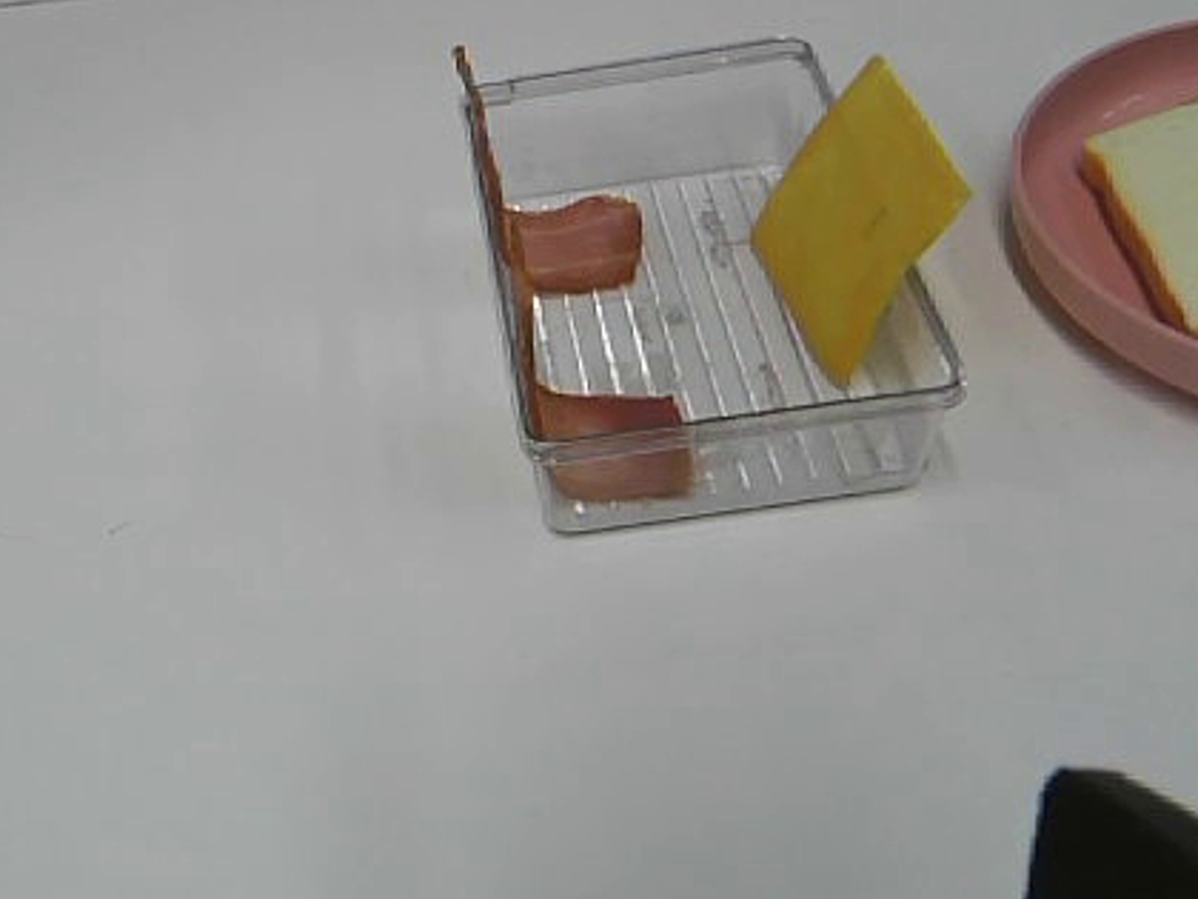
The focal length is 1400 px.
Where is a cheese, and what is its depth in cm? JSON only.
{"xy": [874, 189], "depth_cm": 46.7}
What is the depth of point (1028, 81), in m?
0.59
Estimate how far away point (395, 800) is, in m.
0.40
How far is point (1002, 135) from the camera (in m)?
0.57
